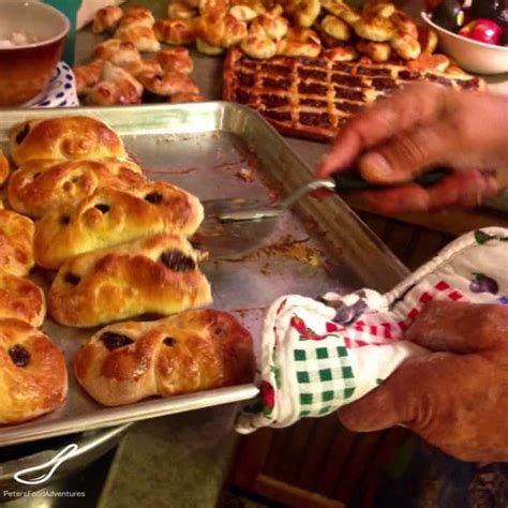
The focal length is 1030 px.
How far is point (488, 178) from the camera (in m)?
0.83
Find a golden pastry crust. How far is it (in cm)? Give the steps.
Location: (164, 357)
Endpoints: (74, 370), (250, 344)
Size in pixels = √((250 − 74)² + (370 − 344)²) = 178 px
Actual size ≈ 13.5 cm
Depth = focal length × actual size / size in pixels = 1030 × 13.5 / 178 = 78.1 cm
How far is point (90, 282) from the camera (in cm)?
82.7
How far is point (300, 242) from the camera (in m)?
0.95
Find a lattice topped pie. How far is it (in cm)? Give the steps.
Location: (326, 87)
Endpoints: (223, 93), (478, 78)
Size in pixels = √((478 − 223)² + (93 − 78)²) = 255 px
Actual size ≈ 31.5 cm
Depth = focal length × actual size / size in pixels = 1030 × 31.5 / 255 = 127.2 cm
